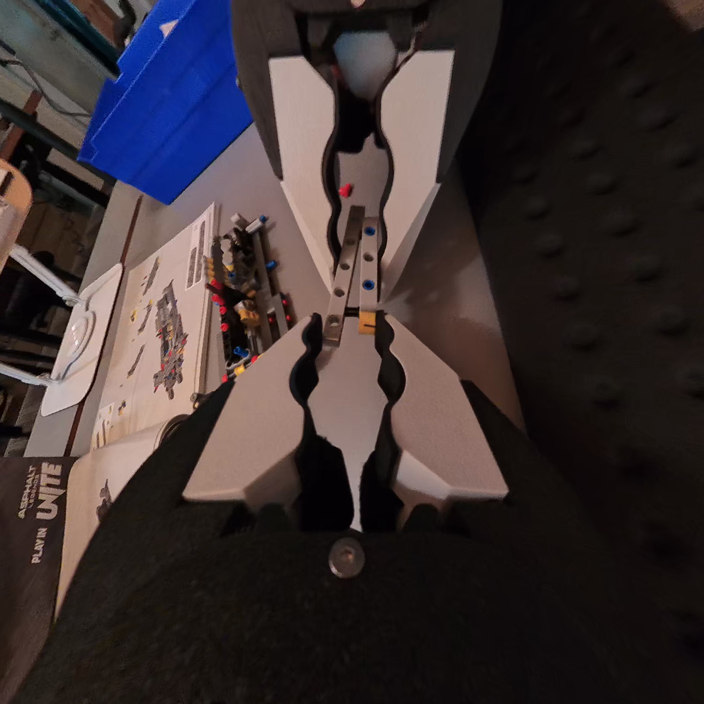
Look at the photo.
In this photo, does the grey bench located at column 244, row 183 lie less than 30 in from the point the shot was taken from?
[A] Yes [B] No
[A] Yes
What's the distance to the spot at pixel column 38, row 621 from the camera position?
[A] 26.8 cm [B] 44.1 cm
[A] 26.8 cm
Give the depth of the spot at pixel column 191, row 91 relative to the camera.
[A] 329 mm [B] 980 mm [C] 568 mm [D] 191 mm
[A] 329 mm
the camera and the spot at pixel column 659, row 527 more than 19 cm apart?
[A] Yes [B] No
[B] No
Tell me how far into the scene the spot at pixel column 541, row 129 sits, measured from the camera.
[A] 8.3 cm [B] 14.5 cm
[B] 14.5 cm
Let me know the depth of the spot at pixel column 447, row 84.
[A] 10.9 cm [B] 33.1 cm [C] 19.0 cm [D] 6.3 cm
[A] 10.9 cm
